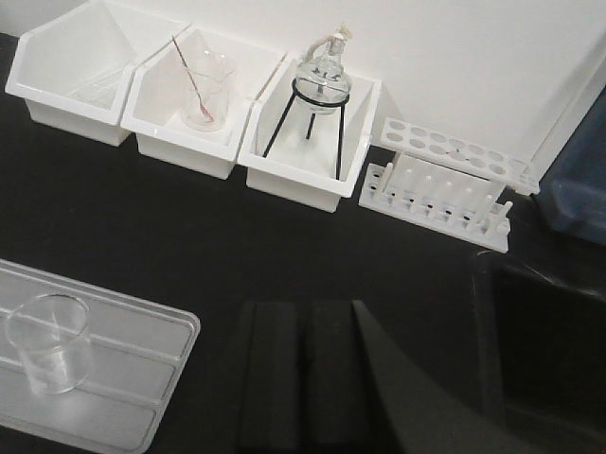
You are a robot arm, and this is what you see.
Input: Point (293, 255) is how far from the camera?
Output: 57.6 cm
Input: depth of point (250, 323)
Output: 10.4 cm
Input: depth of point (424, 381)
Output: 8.4 cm
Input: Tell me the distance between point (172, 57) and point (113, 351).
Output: 41.8 cm
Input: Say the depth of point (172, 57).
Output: 66.6 cm
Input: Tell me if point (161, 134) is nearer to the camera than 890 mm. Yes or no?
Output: yes
